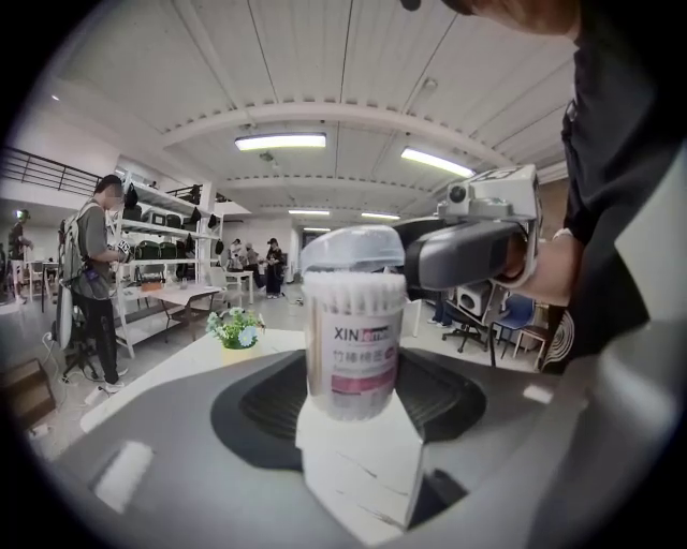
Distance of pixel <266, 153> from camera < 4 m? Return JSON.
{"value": true}
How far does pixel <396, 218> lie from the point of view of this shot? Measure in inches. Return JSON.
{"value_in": 186}
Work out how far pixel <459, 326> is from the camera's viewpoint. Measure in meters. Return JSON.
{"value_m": 2.45}
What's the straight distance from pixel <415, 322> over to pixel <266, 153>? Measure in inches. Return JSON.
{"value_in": 126}
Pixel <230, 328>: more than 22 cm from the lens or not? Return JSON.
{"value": true}
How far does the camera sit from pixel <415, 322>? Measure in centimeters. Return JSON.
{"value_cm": 219}
